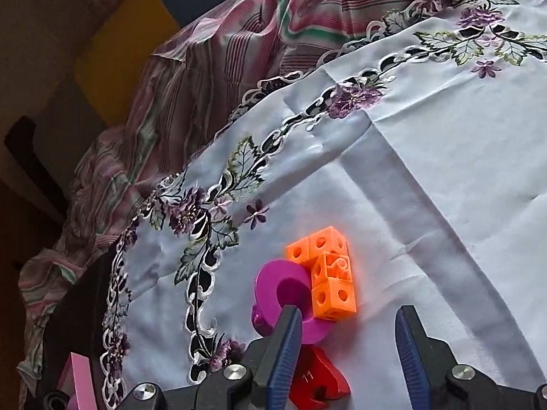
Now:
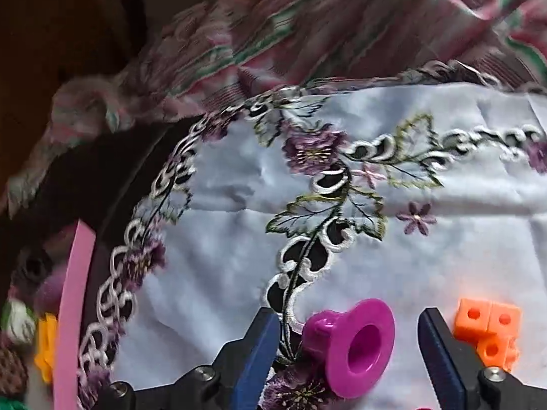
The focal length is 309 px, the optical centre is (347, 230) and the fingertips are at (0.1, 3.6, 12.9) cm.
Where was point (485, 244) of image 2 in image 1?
[306, 199]
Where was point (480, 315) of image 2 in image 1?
[301, 251]
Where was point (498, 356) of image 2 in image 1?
[321, 271]
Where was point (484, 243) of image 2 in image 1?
[305, 199]
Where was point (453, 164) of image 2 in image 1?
[272, 160]
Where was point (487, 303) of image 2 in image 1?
[304, 239]
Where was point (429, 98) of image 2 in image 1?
[246, 123]
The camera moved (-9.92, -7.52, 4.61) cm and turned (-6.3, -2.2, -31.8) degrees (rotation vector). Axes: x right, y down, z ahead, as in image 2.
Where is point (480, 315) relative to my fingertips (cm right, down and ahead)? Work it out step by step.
Match in image 1: (301, 251)
Lens distortion: too large to triangulate
Estimated depth ≈ 16.7 cm
Right of the camera ≈ 7.9 cm
Down from the camera ≈ 5.1 cm
From the fingertips = (right, down, depth) - fingertips = (7.9, 5.1, 16.7) - (0.1, 3.6, 12.9) = (7.8, 1.5, 3.8) cm
Would closing now pinch that exact spot? no
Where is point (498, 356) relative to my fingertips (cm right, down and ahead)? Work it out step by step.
Match in image 1: (321, 271)
Lens distortion: too large to triangulate
Estimated depth ≈ 15.0 cm
Right of the camera ≈ 8.5 cm
Down from the camera ≈ 7.1 cm
From the fingertips = (right, down, depth) - fingertips = (8.5, 7.1, 15.0) - (0.1, 3.6, 12.9) = (8.4, 3.5, 2.1) cm
Would closing now pinch that exact spot? no
